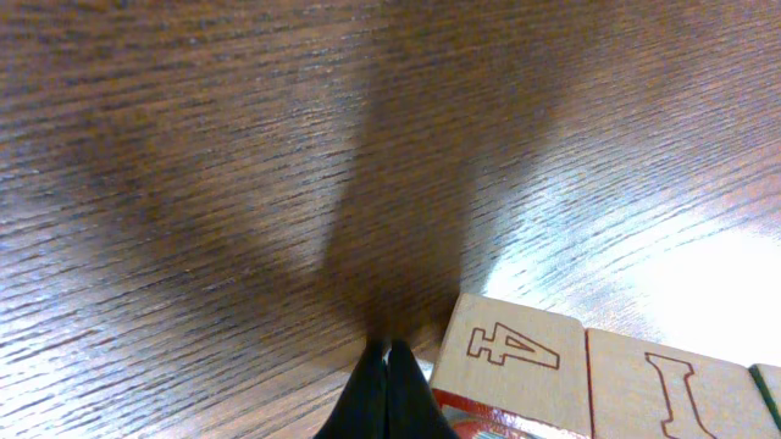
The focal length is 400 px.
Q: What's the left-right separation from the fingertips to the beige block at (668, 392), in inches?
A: right 2.3
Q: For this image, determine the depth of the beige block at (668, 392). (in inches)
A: 3.2
